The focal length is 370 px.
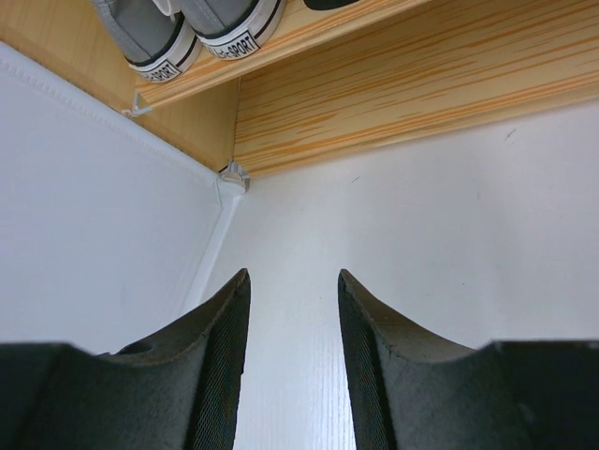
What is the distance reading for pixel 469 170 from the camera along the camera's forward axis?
309 millimetres

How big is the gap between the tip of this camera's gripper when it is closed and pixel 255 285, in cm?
23.8

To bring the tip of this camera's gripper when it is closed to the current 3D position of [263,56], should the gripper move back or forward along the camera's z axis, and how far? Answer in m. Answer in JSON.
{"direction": "forward", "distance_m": 0.097}

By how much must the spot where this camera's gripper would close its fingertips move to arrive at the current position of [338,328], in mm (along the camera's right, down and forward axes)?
(38, 70, 175)

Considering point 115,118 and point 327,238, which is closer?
point 115,118

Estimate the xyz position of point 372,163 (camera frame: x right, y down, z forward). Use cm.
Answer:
(7.3, -6.0, 35.5)

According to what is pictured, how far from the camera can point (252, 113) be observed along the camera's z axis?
0.432 m

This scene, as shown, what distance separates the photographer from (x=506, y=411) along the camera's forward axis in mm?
35

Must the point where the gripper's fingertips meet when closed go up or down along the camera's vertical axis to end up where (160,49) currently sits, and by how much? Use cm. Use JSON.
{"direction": "up", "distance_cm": 15.1}

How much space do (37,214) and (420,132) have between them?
31.5 cm

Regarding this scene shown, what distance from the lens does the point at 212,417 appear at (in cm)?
8.0

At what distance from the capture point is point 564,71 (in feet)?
0.917

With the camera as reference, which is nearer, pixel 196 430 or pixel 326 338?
pixel 196 430

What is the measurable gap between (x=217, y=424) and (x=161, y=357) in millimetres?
29

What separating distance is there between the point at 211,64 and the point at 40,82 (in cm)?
11.5

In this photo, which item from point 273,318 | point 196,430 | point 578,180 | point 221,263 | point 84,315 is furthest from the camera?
point 221,263

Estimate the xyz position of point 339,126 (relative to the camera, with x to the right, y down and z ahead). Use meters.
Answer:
(0.042, -0.100, 0.368)

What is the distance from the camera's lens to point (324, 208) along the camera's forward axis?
367mm

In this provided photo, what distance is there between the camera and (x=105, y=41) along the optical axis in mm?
279

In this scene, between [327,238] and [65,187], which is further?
[327,238]

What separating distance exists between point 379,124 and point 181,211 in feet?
0.695

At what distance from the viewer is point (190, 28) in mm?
270

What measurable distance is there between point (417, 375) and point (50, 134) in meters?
0.295

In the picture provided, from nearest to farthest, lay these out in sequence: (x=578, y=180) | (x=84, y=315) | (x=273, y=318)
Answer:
(x=578, y=180) → (x=84, y=315) → (x=273, y=318)

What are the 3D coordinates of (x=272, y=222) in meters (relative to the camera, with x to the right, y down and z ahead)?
(-0.027, -0.004, 0.393)

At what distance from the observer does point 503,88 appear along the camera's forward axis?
0.299 m

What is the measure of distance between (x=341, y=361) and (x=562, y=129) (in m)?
0.257
